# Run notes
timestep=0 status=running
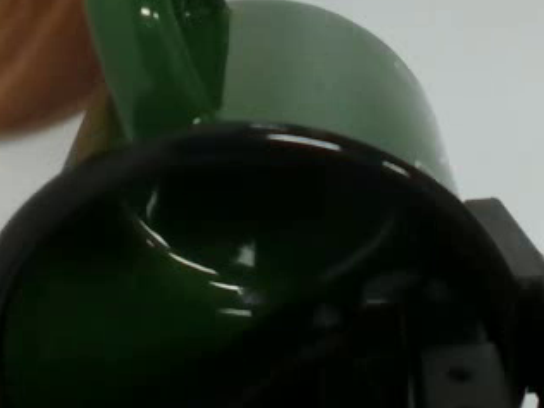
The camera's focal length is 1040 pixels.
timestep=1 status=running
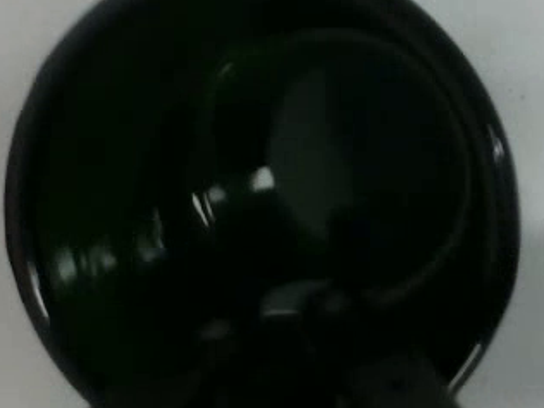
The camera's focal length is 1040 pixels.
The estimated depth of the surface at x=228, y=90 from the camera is twenty-four centimetres.
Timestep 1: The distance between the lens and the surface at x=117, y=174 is twenty-two centimetres.
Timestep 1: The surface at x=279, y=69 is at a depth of twenty-four centimetres.
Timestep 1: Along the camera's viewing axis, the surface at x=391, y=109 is twenty-four centimetres out.
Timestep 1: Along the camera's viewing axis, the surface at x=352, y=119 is twenty-four centimetres out.
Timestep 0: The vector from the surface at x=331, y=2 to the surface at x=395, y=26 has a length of two centimetres.
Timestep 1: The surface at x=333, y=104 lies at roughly twenty-four centimetres from the camera.
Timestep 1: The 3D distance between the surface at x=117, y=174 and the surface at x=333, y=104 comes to five centimetres.
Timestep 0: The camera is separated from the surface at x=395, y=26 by thirty-three centimetres.
